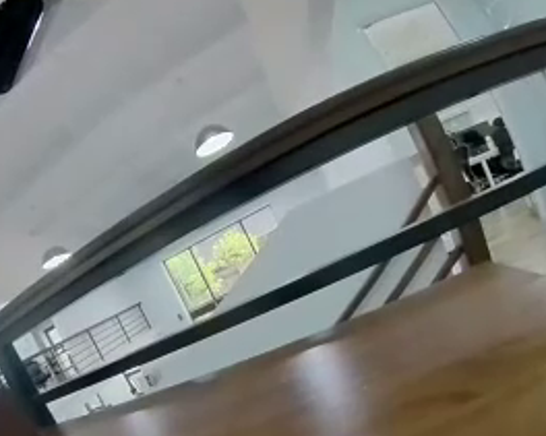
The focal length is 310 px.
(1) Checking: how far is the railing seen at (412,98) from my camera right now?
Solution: Estimated at 51.5 cm.
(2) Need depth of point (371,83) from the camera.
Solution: I'd say 51.5 cm.
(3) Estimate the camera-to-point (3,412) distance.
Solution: 37.6 cm or so.
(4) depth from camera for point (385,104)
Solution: Roughly 51.8 cm.
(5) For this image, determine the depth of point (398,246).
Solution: Roughly 51.5 cm.
